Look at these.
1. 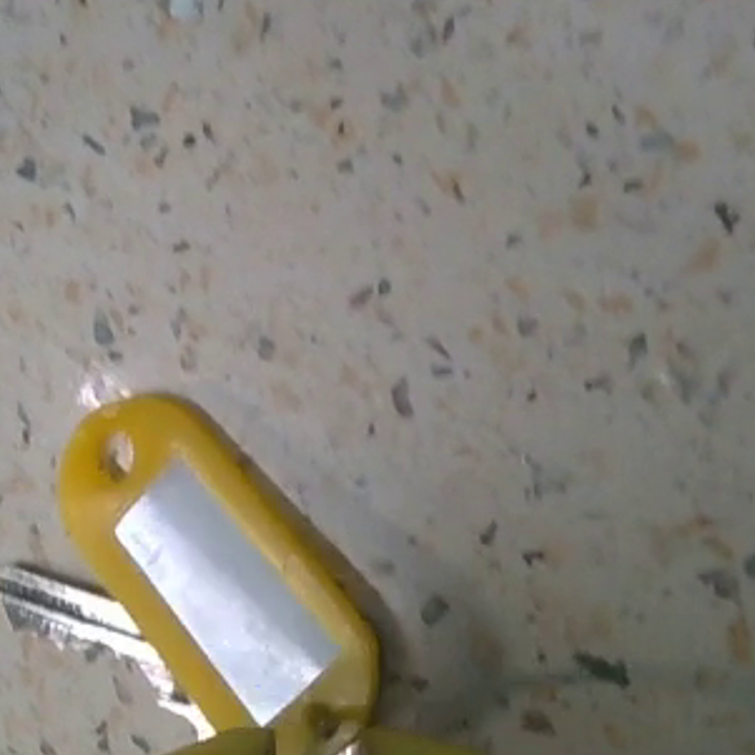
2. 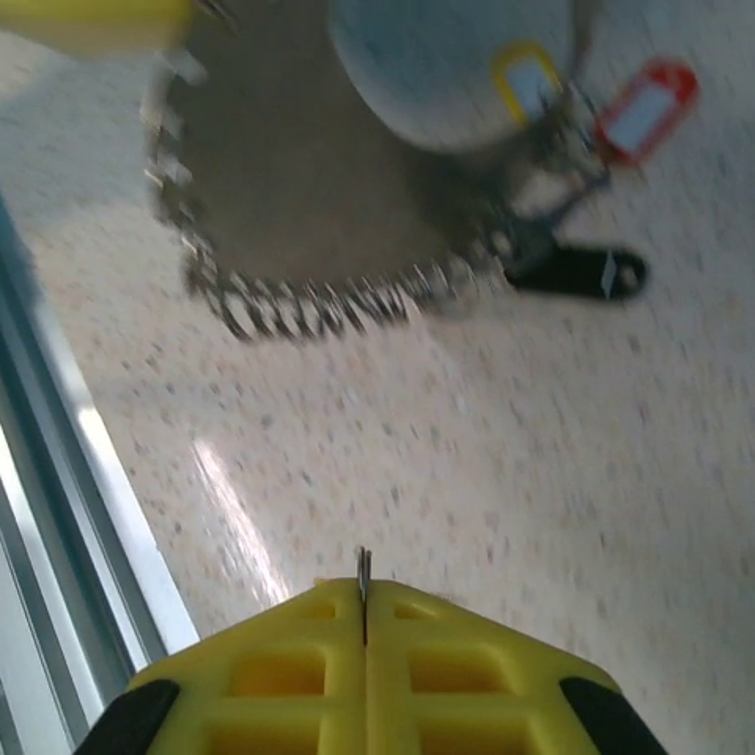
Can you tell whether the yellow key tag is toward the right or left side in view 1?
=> left
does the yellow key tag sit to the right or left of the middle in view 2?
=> right
